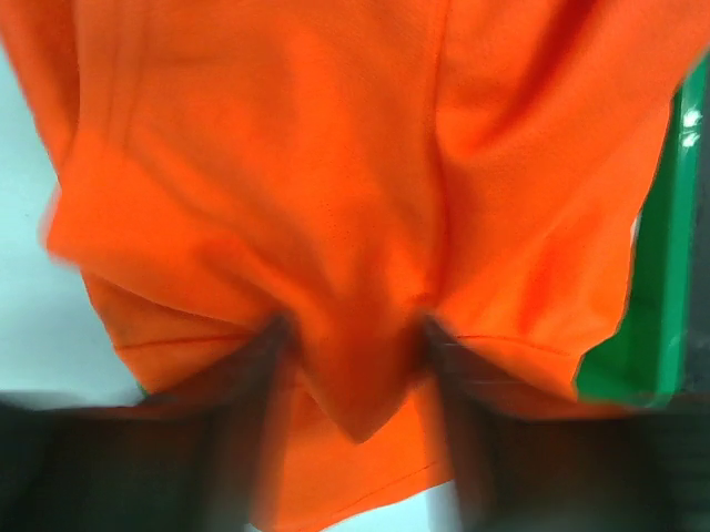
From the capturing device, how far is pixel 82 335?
0.740 ft

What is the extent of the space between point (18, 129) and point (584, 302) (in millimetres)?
251

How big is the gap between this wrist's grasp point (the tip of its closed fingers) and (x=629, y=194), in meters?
0.106

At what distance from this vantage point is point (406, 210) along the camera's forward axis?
0.139 metres

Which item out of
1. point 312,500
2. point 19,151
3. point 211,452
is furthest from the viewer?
point 19,151

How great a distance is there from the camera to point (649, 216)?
20.0cm

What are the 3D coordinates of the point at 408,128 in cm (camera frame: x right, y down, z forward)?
(1.5, -4.4, 13.3)

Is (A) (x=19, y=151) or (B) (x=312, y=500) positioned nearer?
(B) (x=312, y=500)

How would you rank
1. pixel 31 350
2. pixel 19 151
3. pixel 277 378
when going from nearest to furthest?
pixel 277 378, pixel 19 151, pixel 31 350

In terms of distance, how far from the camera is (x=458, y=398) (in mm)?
81

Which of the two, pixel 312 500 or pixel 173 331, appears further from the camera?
pixel 312 500

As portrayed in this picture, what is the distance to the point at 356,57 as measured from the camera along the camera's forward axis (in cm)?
12.6

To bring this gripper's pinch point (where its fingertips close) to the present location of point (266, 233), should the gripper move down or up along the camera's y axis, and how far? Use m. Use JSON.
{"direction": "up", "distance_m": 0.029}

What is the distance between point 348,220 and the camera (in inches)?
5.40

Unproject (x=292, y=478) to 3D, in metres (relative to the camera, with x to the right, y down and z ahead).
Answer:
(-0.027, 0.083, 0.172)

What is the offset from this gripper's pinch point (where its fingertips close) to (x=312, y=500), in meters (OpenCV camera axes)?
(-0.017, 0.077, 0.028)

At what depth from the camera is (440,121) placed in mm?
134

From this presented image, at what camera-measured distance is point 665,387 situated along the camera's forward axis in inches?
8.68

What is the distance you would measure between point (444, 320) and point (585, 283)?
0.053m

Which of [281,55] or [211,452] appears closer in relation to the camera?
[211,452]

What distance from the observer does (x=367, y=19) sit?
0.401ft

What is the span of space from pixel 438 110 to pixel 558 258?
0.065 metres

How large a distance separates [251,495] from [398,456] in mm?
98

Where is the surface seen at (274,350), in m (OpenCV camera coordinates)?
(-0.021, 0.020, 0.108)

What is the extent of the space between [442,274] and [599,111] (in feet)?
0.229

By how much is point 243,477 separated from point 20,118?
20.5cm

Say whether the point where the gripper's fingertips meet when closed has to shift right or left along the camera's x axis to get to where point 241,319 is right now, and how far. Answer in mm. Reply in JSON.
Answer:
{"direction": "left", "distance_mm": 37}
